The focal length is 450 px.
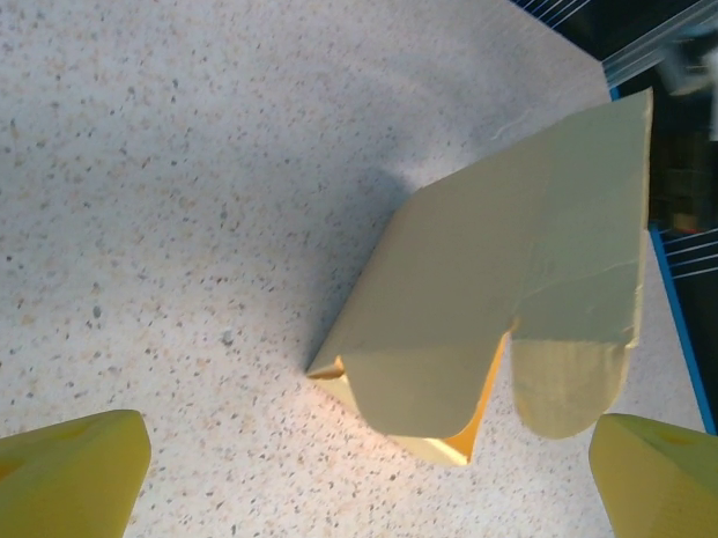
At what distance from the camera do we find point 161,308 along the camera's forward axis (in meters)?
0.229

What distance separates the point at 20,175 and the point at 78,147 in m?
0.030

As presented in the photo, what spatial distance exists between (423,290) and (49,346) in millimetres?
172

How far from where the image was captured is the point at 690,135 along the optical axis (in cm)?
26.0

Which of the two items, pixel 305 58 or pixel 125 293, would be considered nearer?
pixel 125 293

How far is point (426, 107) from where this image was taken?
0.408 metres

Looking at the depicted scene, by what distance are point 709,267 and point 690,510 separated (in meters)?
0.750

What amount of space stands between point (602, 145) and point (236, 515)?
249 millimetres

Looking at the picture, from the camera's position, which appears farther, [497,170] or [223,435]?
[497,170]

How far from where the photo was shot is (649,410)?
51.2 cm

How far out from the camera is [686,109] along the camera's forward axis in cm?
68.8

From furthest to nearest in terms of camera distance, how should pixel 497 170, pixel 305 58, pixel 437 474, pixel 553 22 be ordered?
1. pixel 553 22
2. pixel 305 58
3. pixel 437 474
4. pixel 497 170

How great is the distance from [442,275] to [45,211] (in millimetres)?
190

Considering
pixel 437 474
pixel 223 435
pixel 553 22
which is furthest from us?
pixel 553 22

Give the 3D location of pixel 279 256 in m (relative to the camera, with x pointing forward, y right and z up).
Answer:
(0.277, -0.049, 0.008)

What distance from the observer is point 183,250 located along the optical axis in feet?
0.796

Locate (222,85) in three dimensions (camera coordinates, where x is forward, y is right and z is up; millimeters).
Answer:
(285, -87, 117)

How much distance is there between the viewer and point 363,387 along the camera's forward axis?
21.6 cm

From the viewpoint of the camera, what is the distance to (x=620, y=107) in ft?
0.702

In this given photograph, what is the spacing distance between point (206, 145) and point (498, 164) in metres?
0.172

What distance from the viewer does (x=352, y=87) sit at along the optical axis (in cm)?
35.6

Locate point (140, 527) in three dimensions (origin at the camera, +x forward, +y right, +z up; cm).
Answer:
(19.9, -9.7, -11.5)

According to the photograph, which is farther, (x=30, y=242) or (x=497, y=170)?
(x=497, y=170)
